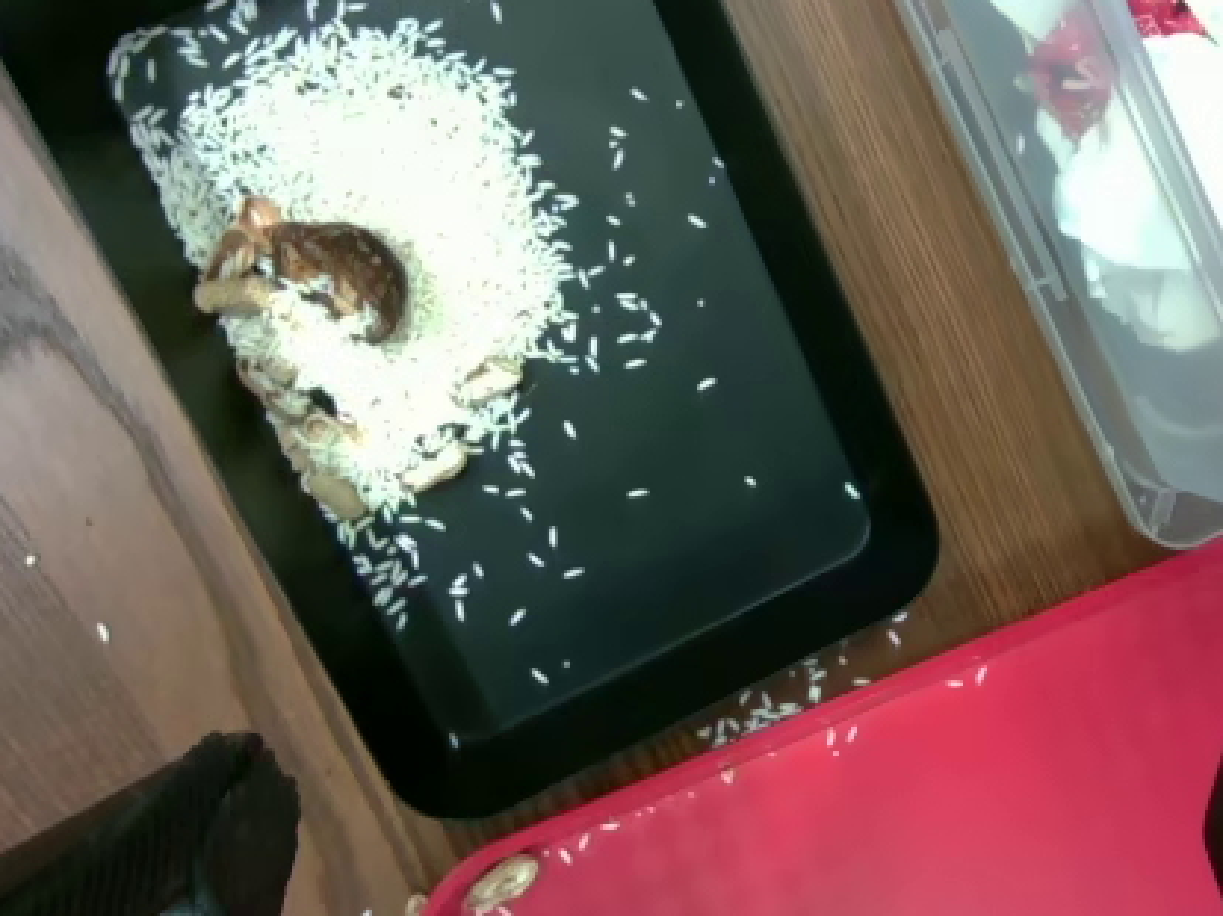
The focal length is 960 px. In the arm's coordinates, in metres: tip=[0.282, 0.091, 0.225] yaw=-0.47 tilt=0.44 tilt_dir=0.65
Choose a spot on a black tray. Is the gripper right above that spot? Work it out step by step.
Black tray: at (740, 574)
Going straight down, the gripper lands at: (607, 497)
Error right in the image ≈ 0.047 m
Error up in the image ≈ -0.028 m
Image right, in the arm's axes = (cos(yaw), sin(yaw)) = (cos(-0.47), sin(-0.47)) = (0.892, -0.453)
Image up, in the arm's axes = (-sin(yaw), cos(yaw)) = (0.453, 0.892)
Move = error right * image right + error up * image up = 0.047 * (0.892, -0.453) + (-0.028) * (0.453, 0.892) = (0.029, -0.046) m
New position = tip + move = (0.282, 0.091) + (0.029, -0.046) = (0.311, 0.045) m
Distance to move = sqrt(0.029^2 + (-0.046)^2) = 0.054 m
Lined up (within 0.02 m)? 0.054 >= 0.02, so no
